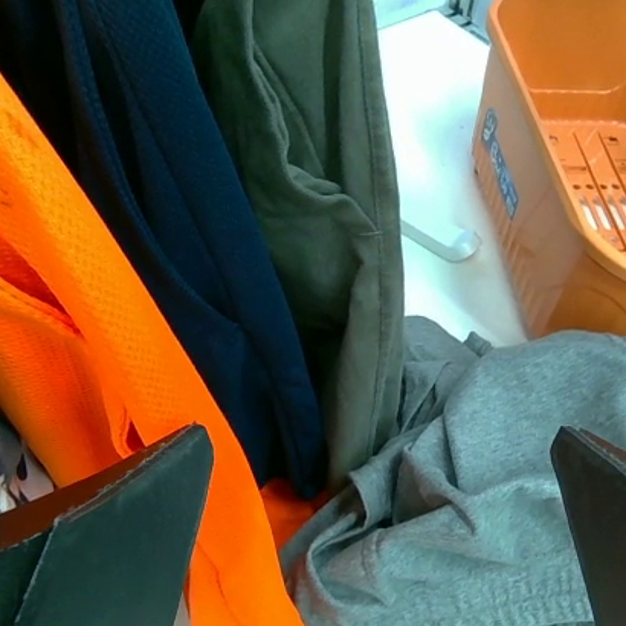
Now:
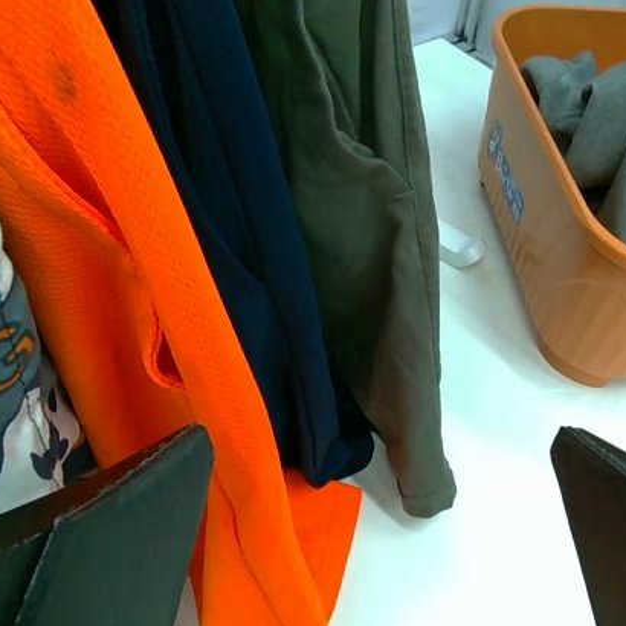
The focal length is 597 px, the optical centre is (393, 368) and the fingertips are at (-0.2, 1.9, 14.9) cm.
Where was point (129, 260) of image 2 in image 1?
[87, 349]
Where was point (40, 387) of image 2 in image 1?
[3, 473]
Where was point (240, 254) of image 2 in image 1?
[211, 299]
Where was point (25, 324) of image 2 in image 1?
out of view
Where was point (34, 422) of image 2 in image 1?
out of view
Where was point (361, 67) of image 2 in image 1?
[325, 100]
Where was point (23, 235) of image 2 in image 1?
out of view
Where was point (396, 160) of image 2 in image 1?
[364, 198]
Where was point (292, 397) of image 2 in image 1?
[274, 418]
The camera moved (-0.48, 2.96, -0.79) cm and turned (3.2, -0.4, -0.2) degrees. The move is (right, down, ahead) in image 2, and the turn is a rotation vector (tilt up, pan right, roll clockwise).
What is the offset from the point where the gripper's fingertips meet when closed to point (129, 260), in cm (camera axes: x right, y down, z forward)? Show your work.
Same point in image 1: (87, 349)
Lens distortion: small
Corrected for the turn = (87, 349) rotated by (-3.2, 0.4, 0.2) degrees = (92, 381)
Disparity in y = 381 − 260 = 121 px
Pixels from centre = 381 − 368 = 13 px
Depth = (focal length × move down − pixels from centre × move ahead) ÷ disparity = (597 × 2.96 − 13 × (-0.79)) ÷ 121 = (1767.12 − (-10.27)) ÷ 121 = 1777.39 ÷ 121 = 14.7 cm
Right of the camera = (x − centre x) × depth ÷ focal length = (129 − 393) × 14.7 ÷ 597 = -6.5 cm
Down from the camera = (y − centre y) × depth ÷ focal length = (260 − 368) × 14.7 ÷ 597 = -2.7 cm
Offset = (right, down, depth) − fingertips = (-6.5, -2.7, 14.7) − (-0.2, 1.9, 14.9) = (-6.3, -4.6, -0.2) cm
Would the fingertips close on that exact spot? no
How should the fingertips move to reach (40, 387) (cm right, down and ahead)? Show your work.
Same point in image 1: (3, 473)
Lens distortion: small
Corrected for the turn = (3, 473) rotated by (-3.2, 0.4, 0.2) degrees = (4, 506)
Disparity in y = 506 − 387 = 119 px
Pixels from centre = 506 − 368 = 138 px
Depth = (focal length × move down − pixels from centre × move ahead) ÷ disparity = (597 × 2.96 − 138 × (-0.79)) ÷ 119 = (1767.12 − (-109.02)) ÷ 119 = 1876.14 ÷ 119 = 15.8 cm
Right of the camera = (x − centre x) × depth ÷ focal length = (40 − 393) × 15.8 ÷ 597 = -9.3 cm
Down from the camera = (y − centre y) × depth ÷ focal length = (387 − 368) × 15.8 ÷ 597 = 0.5 cm
Offset = (right, down, depth) − fingertips = (-9.3, 0.5, 15.8) − (-0.2, 1.9, 14.9) = (-9.1, -1.4, 0.9) cm
Would the fingertips close on that exact spot? no
